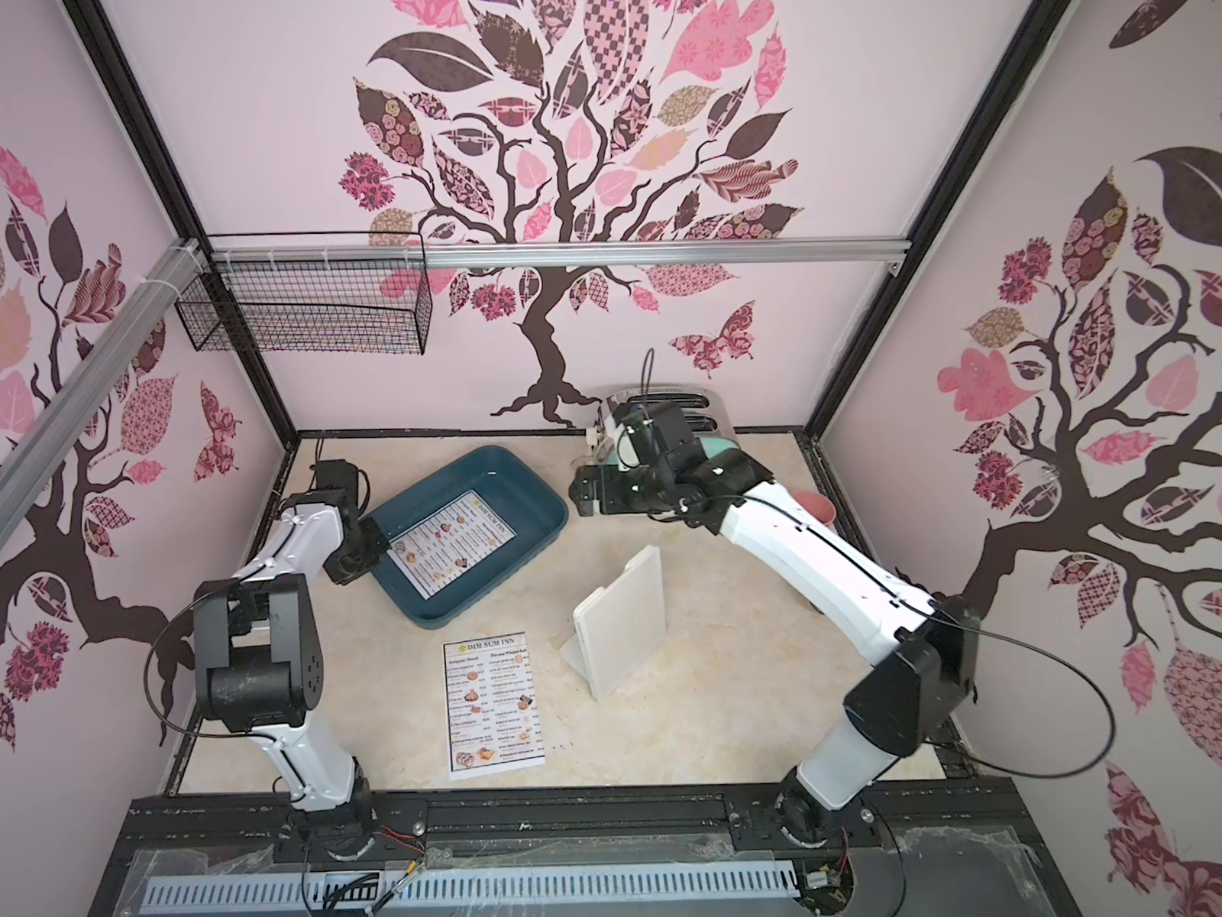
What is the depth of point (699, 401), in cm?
104.6
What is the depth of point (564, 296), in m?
1.044
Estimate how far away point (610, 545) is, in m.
1.048
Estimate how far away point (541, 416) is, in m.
1.244
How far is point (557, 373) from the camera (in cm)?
117.6
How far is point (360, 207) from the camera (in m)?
0.897
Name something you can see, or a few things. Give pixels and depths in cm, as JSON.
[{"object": "old Dim Sum Inn menu", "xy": [491, 698], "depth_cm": 87.1}, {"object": "clear acrylic menu holder", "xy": [619, 626], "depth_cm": 76.6}, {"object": "white slotted cable duct", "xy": [783, 877], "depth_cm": 71.9}, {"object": "black wire basket", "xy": [301, 293], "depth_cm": 96.7}]
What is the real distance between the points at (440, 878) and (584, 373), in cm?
91.1
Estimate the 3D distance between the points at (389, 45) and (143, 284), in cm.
47.9
